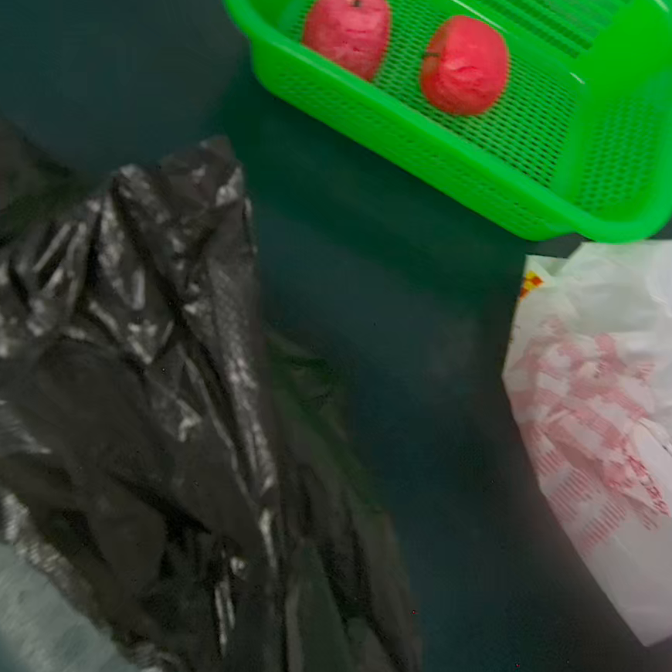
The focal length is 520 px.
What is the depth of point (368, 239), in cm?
44.8
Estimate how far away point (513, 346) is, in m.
0.414
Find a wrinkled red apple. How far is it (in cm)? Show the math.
Position in the image: (345, 32)
Edges: (314, 3), (387, 44)
Apparent size = √((387 - 314)² + (44 - 3)²) = 84 px
True size ≈ 6.8 cm
Distance from the camera = focal length × true size / apparent size = 520 × 6.8 / 84 = 42.1 cm
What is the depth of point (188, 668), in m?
0.206
